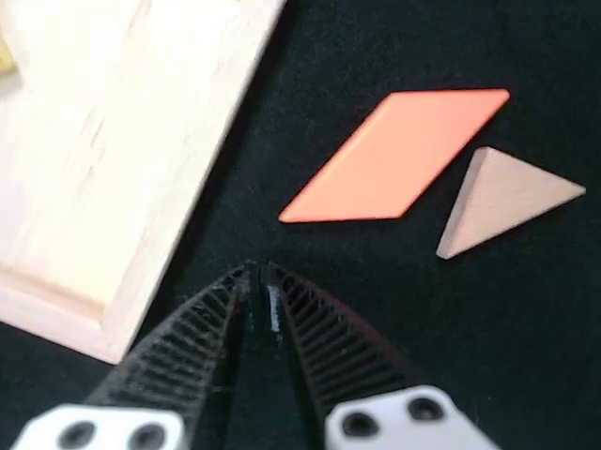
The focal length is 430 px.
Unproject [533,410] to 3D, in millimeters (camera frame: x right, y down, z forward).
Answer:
(82, 66, 146)

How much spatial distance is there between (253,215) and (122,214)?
3.9 cm

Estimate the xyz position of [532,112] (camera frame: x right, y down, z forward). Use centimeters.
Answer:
(7.6, -3.4, 13.7)

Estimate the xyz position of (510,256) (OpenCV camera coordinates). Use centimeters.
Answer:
(7.0, 1.2, 14.0)

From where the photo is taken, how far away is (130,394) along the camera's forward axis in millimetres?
84

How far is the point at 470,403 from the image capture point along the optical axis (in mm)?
143

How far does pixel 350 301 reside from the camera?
13.7cm

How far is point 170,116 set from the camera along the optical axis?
0.13 metres

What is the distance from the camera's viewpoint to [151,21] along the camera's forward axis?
0.12 m

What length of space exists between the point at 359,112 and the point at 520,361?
0.325 feet

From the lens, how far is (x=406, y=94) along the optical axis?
0.13 m

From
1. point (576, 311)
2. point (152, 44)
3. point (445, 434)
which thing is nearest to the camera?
point (445, 434)

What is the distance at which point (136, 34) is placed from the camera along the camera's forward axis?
0.12m

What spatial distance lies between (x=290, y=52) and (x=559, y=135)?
0.296 feet

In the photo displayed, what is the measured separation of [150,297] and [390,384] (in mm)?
78

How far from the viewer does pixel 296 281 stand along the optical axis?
0.12m

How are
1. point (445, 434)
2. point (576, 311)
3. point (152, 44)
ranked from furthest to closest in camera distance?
point (576, 311) > point (152, 44) > point (445, 434)

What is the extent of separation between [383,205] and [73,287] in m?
0.10

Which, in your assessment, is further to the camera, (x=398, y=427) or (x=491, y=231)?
(x=491, y=231)

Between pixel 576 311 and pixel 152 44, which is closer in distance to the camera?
pixel 152 44

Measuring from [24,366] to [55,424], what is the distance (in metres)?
0.07

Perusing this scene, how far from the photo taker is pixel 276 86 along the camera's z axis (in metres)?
0.13
